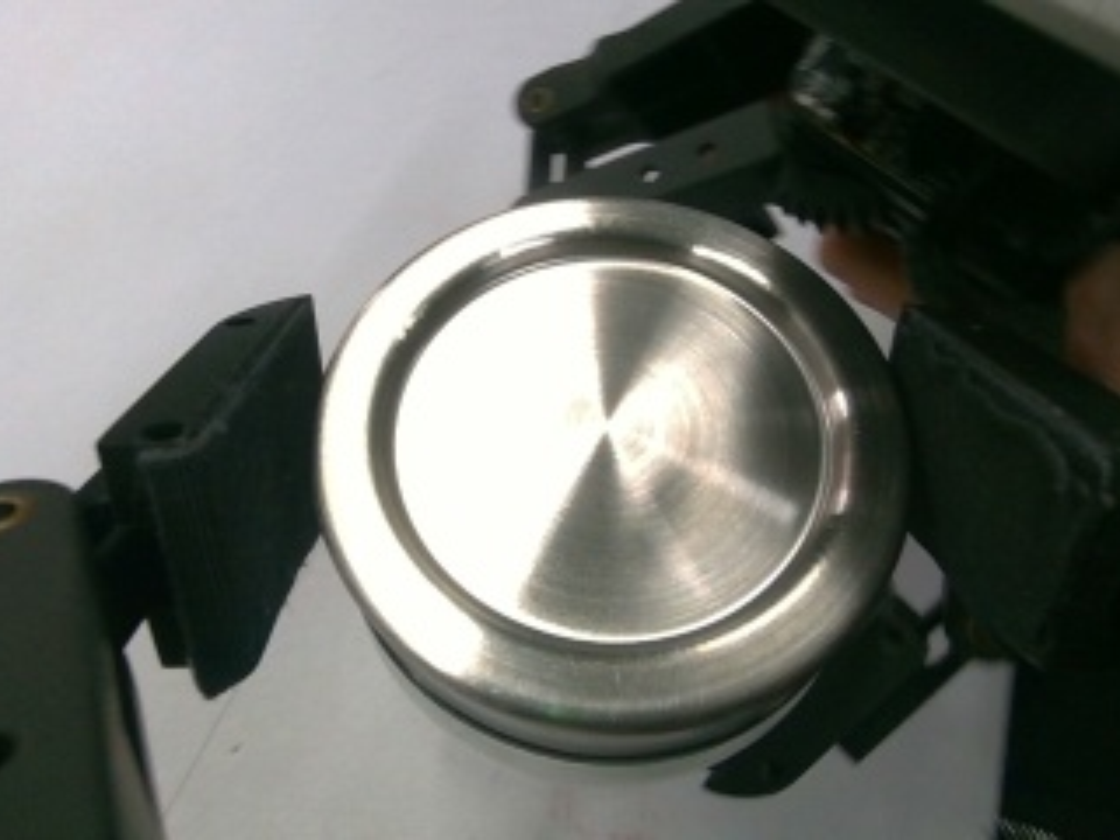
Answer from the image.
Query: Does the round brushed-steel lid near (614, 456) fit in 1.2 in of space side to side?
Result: no
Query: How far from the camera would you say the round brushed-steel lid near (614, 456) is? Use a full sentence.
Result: The depth at the round brushed-steel lid near (614, 456) is 3.4 in.
